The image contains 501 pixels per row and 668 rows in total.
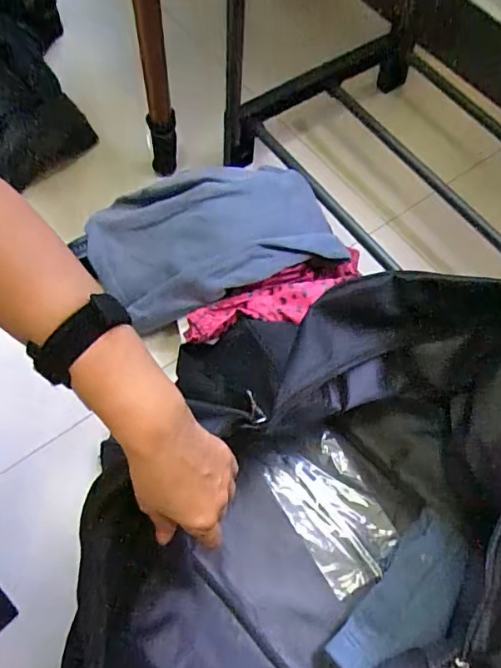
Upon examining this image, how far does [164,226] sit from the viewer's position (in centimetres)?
62.7

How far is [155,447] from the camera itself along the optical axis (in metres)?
0.326

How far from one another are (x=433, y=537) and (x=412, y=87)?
63.3 centimetres

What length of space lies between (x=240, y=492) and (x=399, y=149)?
52.5cm

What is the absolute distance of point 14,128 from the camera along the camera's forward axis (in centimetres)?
80.2

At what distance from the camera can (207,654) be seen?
0.493 m

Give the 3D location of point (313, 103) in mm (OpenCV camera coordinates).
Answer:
(89, -325, 742)

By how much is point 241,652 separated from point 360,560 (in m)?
0.161

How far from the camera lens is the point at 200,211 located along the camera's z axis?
0.613 m

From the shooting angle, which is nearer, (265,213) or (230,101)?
(265,213)

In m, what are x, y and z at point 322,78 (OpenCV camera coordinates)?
(0.095, -0.334, 0.690)

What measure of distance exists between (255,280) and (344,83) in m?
0.385

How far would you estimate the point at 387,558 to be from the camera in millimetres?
540

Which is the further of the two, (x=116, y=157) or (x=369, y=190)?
(x=116, y=157)

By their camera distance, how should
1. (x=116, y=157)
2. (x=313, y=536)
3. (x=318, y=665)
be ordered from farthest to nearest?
(x=116, y=157), (x=313, y=536), (x=318, y=665)

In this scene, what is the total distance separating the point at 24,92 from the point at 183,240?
0.396 metres

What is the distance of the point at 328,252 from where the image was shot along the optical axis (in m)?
0.642

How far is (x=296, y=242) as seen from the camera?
624 mm

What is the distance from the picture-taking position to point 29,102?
0.798 m

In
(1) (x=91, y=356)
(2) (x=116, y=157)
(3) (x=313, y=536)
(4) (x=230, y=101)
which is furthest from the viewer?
(2) (x=116, y=157)

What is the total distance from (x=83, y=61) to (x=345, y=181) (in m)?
0.605

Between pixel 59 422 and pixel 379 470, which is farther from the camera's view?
pixel 59 422

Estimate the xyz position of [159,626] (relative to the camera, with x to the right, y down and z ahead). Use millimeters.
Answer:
(-86, 276, 456)
